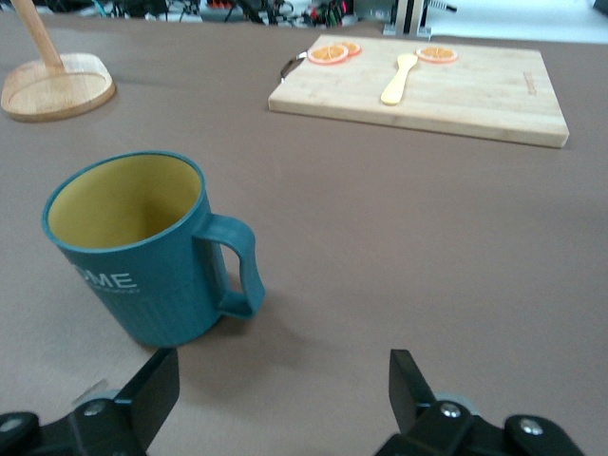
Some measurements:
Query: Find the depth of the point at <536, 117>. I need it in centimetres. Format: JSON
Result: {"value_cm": 39.5}
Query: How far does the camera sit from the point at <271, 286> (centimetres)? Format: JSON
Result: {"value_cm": 26.8}
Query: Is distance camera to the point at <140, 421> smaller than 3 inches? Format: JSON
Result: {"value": false}
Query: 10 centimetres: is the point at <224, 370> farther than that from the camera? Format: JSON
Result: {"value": true}
